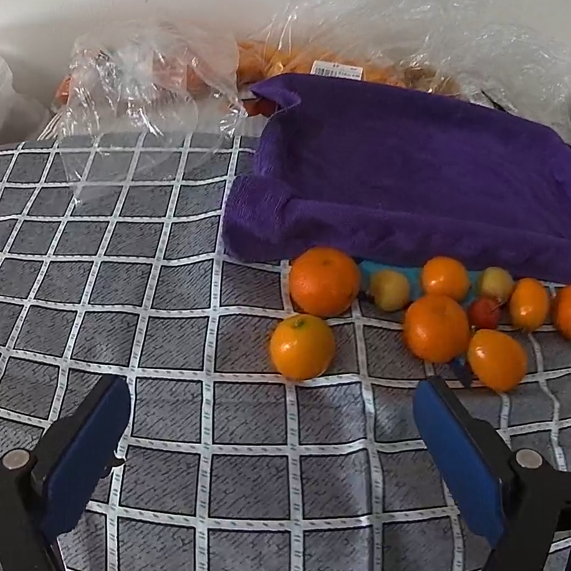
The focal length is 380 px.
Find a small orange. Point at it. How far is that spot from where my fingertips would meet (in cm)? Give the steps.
Where the fingertips would meet: pixel (271, 374), depth ≈ 13.1 cm
Small orange: pixel (325, 278), depth ≈ 20.8 cm
Forward = object depth - fingertip depth = 20.8 - 13.1 = 7.7 cm
Right of the fingertips ≈ 2.9 cm
Down from the fingertips ≈ -3.3 cm
Total distance = √(forward² + right² + down²) = √(7.7² + 2.9² + (-3.3)²) = 8.9 cm
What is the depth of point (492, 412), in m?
0.181
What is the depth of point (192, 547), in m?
0.139
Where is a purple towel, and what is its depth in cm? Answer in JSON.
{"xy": [387, 174], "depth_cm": 30.3}
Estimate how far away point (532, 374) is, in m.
0.200
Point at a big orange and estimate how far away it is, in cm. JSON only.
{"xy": [435, 324], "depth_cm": 19.4}
